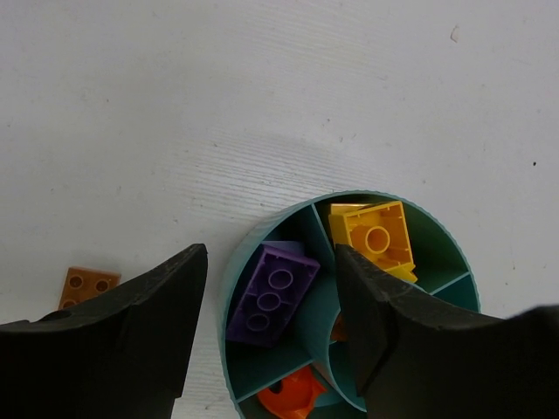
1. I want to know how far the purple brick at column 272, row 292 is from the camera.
17.9 cm
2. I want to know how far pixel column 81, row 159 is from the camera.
23.5 cm
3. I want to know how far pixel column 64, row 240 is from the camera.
23.0 cm
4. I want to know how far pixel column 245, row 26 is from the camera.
26.9 cm
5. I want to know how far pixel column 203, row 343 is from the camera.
24.8 cm
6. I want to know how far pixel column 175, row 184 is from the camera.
25.0 cm
